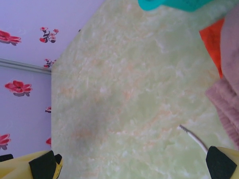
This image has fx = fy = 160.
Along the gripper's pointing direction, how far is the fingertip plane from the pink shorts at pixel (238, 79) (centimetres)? ~7.6 centimetres
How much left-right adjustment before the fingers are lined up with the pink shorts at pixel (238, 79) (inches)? 4.2 inches to the right
